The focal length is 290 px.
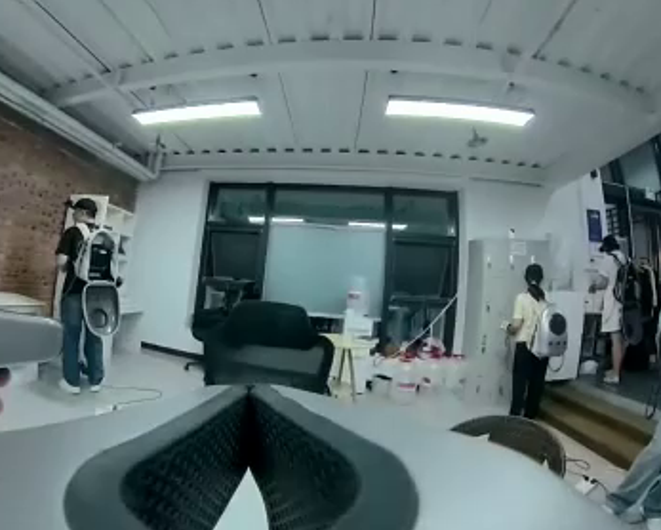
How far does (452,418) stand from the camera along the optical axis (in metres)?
2.620

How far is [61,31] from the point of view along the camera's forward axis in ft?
3.846

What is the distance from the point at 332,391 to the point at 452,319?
1.972 m

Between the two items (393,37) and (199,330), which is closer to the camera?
(393,37)

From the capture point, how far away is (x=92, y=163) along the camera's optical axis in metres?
2.731

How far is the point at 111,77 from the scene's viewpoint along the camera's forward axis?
1780 millimetres

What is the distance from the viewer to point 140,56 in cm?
170.2

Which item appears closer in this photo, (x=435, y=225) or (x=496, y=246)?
(x=496, y=246)

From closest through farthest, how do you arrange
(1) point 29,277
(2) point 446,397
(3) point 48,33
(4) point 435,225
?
(3) point 48,33 < (1) point 29,277 < (2) point 446,397 < (4) point 435,225

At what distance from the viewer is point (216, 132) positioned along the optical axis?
3.124m

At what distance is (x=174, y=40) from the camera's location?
1.624 meters

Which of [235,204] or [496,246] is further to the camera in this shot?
[235,204]

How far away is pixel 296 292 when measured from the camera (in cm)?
386.0

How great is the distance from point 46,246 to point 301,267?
10.470 ft

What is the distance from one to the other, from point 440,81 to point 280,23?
1.399 meters

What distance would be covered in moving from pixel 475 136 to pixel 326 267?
231.1cm

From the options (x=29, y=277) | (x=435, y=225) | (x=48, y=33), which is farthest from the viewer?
(x=435, y=225)

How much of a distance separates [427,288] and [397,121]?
2.105 metres

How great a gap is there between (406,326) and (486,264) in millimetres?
1247

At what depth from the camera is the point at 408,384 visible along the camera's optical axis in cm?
308.4

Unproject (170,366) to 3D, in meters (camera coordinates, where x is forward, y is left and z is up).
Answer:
(2.982, 1.829, -1.256)

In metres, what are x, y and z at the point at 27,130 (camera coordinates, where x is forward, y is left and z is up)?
(1.715, 2.983, 1.382)

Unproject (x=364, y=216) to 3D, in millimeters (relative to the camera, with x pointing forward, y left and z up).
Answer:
(4007, -479, 657)
